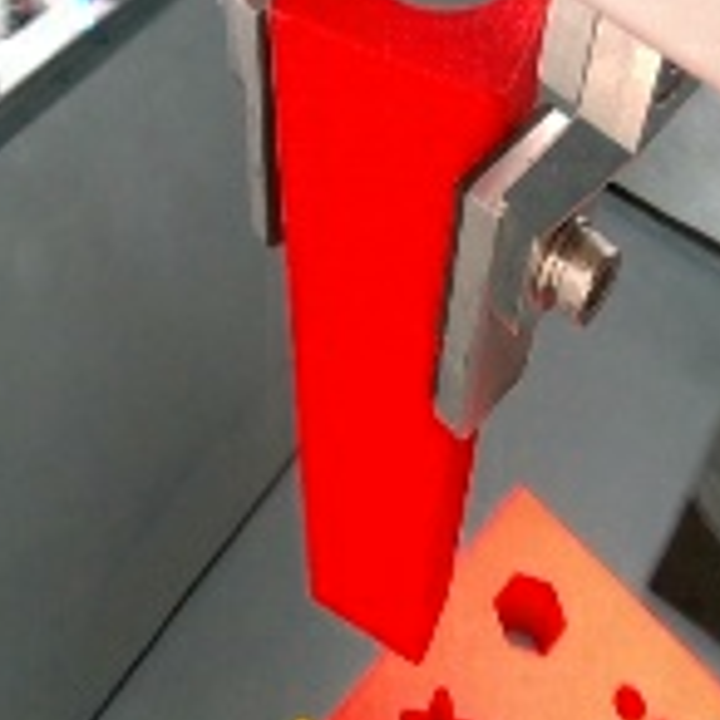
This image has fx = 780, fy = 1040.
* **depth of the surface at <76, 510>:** 40.8 centimeters
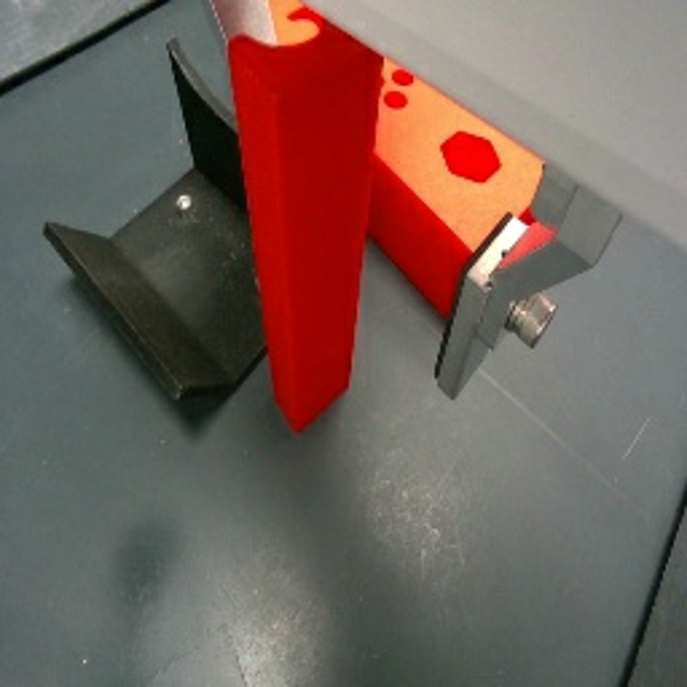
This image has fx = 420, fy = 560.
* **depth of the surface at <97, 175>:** 30.0 centimeters
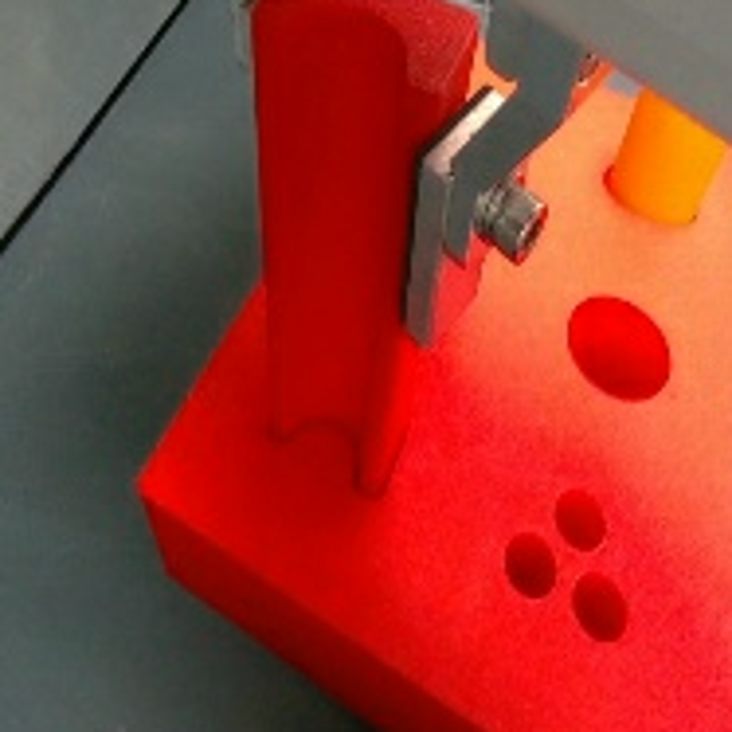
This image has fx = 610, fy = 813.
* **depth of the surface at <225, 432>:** 19.0 centimeters
